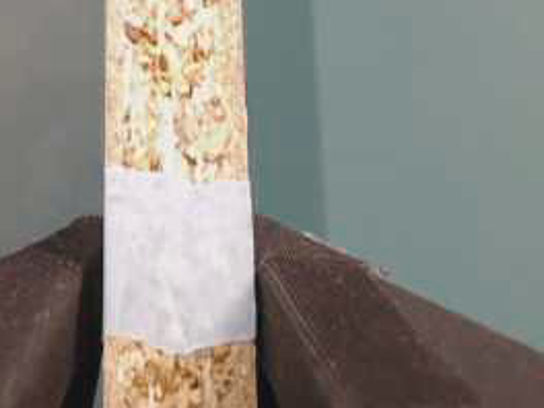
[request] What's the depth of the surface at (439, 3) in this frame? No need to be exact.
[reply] 23 centimeters.
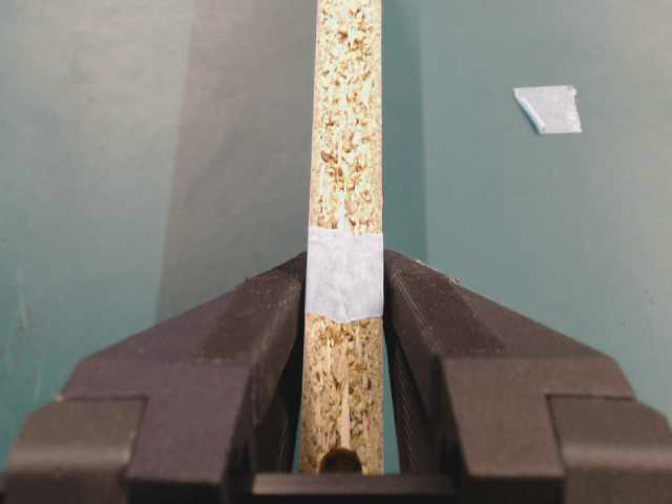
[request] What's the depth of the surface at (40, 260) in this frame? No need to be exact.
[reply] 20 centimeters.
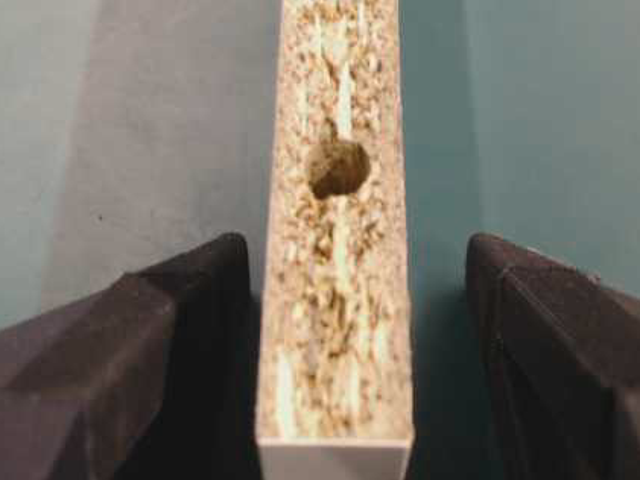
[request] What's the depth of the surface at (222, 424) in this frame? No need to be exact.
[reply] 16 centimeters.
